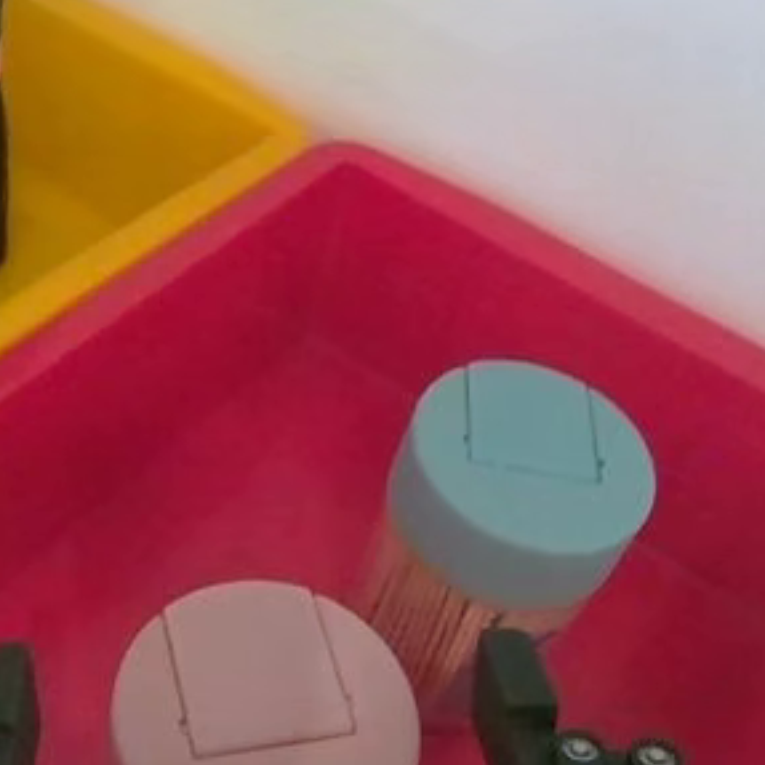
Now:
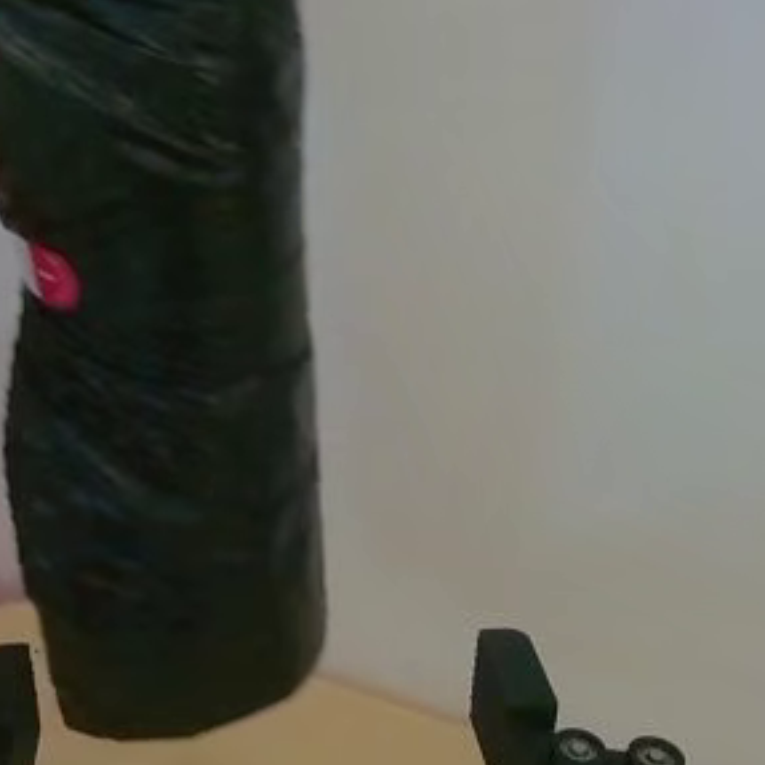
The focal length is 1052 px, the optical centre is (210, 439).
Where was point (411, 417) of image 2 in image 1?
out of view
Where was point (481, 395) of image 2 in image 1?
out of view
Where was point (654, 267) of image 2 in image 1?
out of view
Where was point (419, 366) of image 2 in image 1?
out of view
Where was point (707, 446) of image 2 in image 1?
out of view
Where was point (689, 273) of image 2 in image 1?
out of view
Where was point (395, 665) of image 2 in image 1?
out of view
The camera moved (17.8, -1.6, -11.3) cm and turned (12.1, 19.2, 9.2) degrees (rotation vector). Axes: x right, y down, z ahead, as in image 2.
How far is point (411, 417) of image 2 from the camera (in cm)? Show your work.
In image 1: out of view, so can't triangulate
Estimated depth ≈ 32.1 cm
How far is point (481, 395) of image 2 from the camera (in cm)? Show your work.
In image 1: out of view, so can't triangulate
Estimated depth ≈ 30.9 cm
